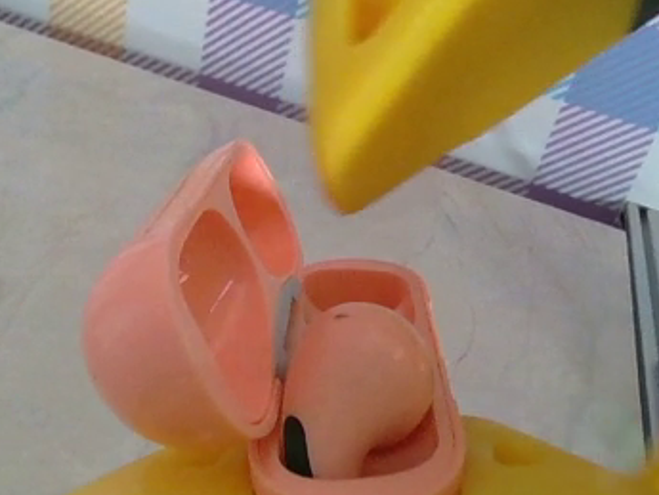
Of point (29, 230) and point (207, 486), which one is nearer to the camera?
point (207, 486)

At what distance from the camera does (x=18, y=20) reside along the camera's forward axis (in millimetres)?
792

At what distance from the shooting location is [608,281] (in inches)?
23.06

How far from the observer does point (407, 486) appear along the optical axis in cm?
6.7

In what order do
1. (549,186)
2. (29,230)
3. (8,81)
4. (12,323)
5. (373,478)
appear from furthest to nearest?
(549,186)
(8,81)
(29,230)
(12,323)
(373,478)

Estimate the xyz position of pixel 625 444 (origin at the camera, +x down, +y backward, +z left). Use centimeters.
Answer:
(11.6, -44.9, -17.6)

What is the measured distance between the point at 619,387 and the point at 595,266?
13.6cm

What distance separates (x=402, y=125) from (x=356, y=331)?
2.1 cm

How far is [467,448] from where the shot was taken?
0.255ft

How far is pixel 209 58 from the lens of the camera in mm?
753

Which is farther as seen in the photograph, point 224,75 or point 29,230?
point 224,75

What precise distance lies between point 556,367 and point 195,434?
0.459 metres

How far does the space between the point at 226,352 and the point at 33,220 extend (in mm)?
464

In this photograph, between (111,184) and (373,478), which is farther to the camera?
(111,184)

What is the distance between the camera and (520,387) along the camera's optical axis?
18.55 inches

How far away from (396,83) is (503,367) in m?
0.443

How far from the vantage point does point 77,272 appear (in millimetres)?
472

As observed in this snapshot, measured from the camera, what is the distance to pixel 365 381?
73mm

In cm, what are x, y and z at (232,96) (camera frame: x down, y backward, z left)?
(-15.6, -76.8, 10.0)

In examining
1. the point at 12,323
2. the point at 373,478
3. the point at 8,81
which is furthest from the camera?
the point at 8,81

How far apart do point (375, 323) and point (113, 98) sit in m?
0.630

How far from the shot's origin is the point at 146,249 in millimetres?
67

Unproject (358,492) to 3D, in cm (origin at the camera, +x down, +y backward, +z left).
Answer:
(2.1, -6.7, -0.3)
